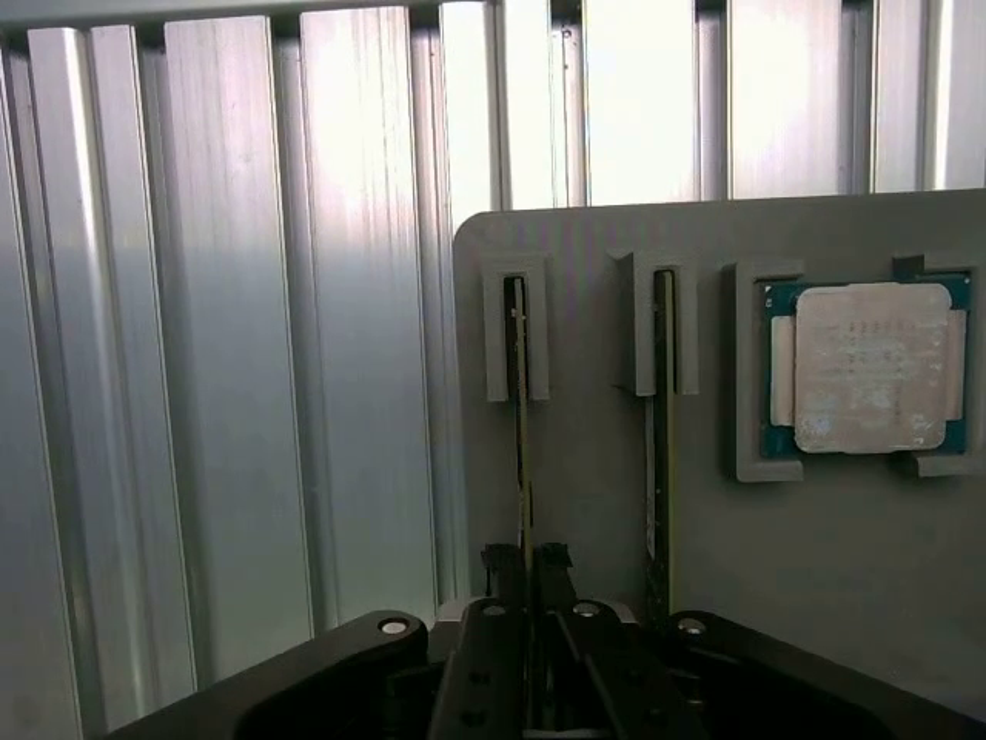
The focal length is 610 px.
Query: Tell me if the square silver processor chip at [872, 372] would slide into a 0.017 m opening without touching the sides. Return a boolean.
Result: false
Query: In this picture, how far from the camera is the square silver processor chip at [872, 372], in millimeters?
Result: 152 mm
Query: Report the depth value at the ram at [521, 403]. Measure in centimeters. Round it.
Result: 15 cm
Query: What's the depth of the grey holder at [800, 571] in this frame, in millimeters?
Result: 171 mm
